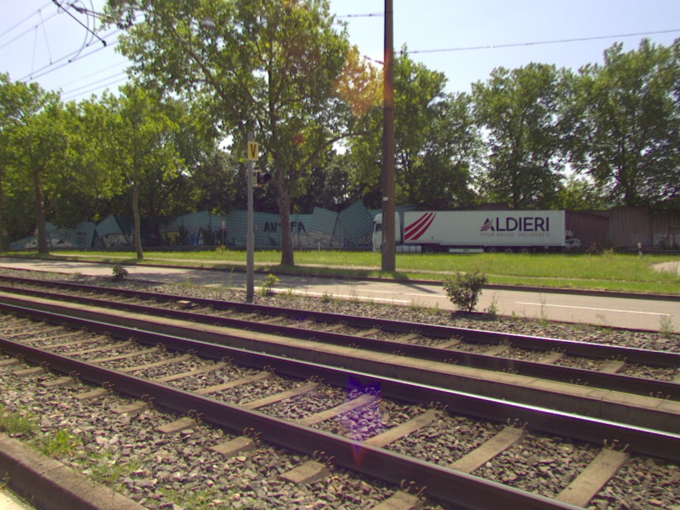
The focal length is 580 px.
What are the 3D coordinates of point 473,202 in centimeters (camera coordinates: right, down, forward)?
(1277, -500, 5683)

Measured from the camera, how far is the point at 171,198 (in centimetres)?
6462

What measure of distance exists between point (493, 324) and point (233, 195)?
53.8 metres

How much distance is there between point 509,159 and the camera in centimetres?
5535

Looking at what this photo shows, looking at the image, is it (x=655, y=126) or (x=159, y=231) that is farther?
(x=159, y=231)

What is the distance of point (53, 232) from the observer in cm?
6775

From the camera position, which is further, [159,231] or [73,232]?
[73,232]

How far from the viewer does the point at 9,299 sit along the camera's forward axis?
12.0 metres

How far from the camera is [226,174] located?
62.7m

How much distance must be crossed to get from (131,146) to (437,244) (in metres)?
30.1

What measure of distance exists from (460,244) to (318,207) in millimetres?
16502

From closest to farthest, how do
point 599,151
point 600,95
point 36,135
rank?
point 36,135 < point 600,95 < point 599,151

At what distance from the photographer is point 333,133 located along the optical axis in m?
23.9

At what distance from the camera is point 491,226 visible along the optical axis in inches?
2039

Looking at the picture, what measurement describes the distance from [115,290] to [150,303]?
313 cm

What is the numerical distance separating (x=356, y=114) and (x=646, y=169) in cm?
3811

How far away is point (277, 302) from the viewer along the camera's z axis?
12.2 m

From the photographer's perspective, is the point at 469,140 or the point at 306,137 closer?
the point at 306,137

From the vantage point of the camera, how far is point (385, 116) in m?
25.6

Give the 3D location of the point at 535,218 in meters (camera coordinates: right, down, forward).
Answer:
(16.73, -3.09, 51.11)

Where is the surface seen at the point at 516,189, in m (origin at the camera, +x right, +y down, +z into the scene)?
(15.91, -5.79, 53.72)

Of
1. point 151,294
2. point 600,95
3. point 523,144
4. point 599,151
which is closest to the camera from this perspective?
point 151,294

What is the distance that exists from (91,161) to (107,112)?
12.1m
